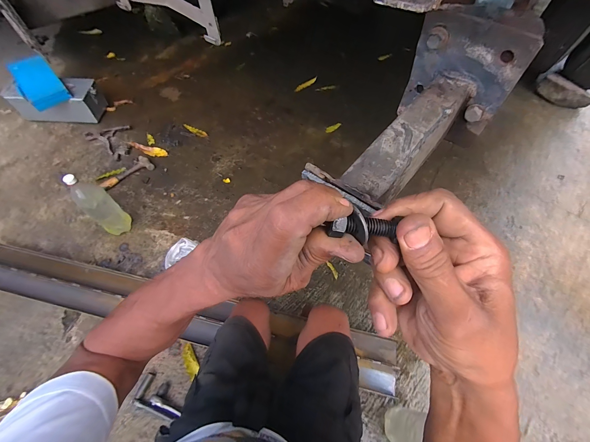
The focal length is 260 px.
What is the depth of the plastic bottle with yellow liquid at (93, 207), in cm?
90.4
